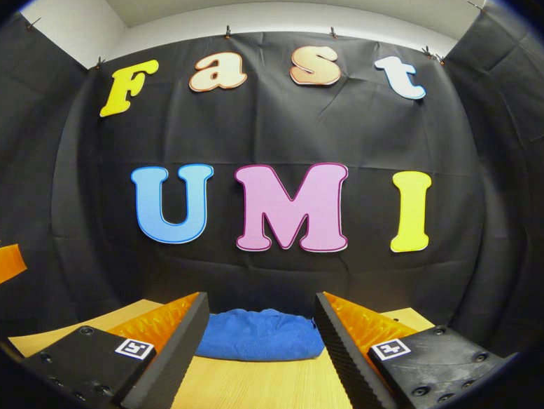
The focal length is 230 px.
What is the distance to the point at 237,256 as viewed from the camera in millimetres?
716

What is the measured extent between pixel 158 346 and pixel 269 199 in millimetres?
642

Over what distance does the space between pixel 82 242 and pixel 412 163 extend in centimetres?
137.0

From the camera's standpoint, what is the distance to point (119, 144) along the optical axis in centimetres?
74.2

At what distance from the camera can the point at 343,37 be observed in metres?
0.75

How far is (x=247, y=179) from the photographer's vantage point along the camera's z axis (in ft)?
2.35

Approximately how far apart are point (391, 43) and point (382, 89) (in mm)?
414

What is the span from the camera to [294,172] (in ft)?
2.33

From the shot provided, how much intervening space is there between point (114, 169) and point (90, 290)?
2.039 feet

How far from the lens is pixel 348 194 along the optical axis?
69.2 cm

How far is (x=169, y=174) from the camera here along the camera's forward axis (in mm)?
733

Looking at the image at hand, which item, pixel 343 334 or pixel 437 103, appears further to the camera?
pixel 437 103

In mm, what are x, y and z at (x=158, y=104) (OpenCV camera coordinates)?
(-460, -458, 745)

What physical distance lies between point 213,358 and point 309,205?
60.3cm

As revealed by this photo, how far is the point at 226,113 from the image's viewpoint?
28.96 inches

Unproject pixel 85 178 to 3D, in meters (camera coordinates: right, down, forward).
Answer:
(-0.822, -0.119, 0.728)

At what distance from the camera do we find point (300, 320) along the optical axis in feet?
2.29

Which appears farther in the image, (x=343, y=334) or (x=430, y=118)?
(x=430, y=118)

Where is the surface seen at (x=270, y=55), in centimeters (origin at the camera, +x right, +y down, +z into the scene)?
(0.3, -70.6, 75.0)

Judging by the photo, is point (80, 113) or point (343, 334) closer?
point (343, 334)

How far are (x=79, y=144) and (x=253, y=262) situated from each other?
959 millimetres
